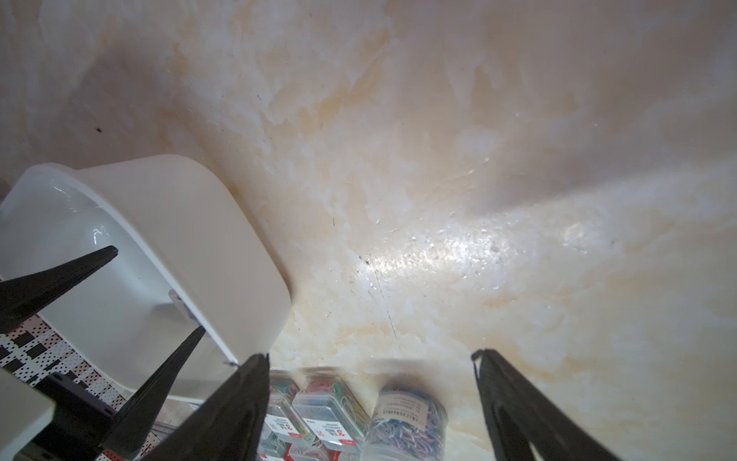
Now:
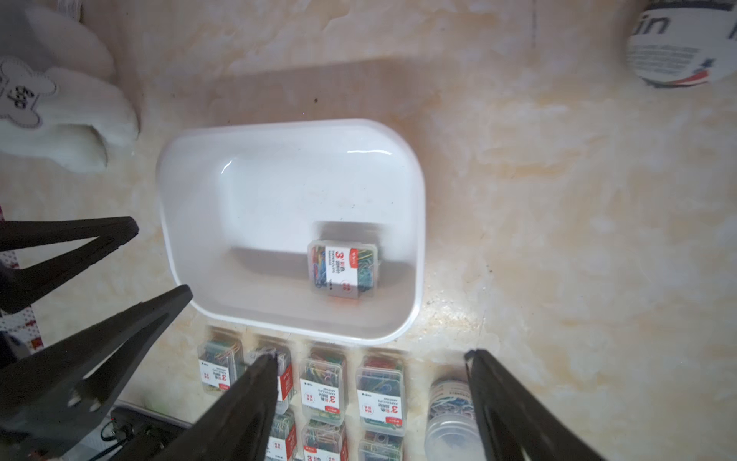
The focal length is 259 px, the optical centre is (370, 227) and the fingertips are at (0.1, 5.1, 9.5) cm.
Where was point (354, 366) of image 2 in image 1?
[298, 391]
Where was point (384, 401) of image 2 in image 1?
[327, 426]
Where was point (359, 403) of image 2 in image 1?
[311, 428]
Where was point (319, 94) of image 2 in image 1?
[97, 122]
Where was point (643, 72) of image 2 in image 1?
out of view
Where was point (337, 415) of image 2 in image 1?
[302, 439]
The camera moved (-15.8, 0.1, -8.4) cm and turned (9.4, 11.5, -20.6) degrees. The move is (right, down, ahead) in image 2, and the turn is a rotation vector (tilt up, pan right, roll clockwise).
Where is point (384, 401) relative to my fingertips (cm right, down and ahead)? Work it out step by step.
Match in image 1: (327, 426)
Lens distortion: small
Without the rotation = (327, 426) rotated by (-9.4, -11.5, 20.6) degrees = (163, 480)
Parallax in x = 163 − 384 = -221 px
Pixels from centre = 163 − 370 = -207 px
Depth = (focal length × move right − pixels from centre × move ahead) / parallax = (259 × (-15.8) − (-207) × (-8.4)) / (-221) = (-4092.2 − 1738.8) / (-221) = -5831 / (-221) = 26.4 cm
Right of the camera ≈ 1.4 cm
Down from the camera ≈ 16.6 cm
Offset = (right, down, depth) − fingertips = (1.4, 16.6, 26.4) − (0.1, 5.1, 9.5) = (1.3, 11.5, 16.9) cm
Is that point where the fingertips would close? no
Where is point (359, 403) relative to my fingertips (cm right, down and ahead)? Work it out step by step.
Match in image 1: (311, 428)
Lens distortion: small
Without the rotation = (311, 428) rotated by (-9.4, -11.5, 20.6) degrees = (141, 479)
Parallax in x = 141 − 359 = -218 px
Pixels from centre = 141 − 370 = -229 px
Depth = (focal length × move right − pixels from centre × move ahead) / parallax = (259 × (-15.8) − (-229) × (-8.4)) / (-218) = (-4092.2 − 1923.6) / (-218) = -6015.8 / (-218) = 27.6 cm
Right of the camera ≈ -1.1 cm
Down from the camera ≈ 17.5 cm
Offset = (right, down, depth) − fingertips = (-1.1, 17.5, 27.6) − (0.1, 5.1, 9.5) = (-1.2, 12.4, 18.1) cm
Is that point where the fingertips would close? no
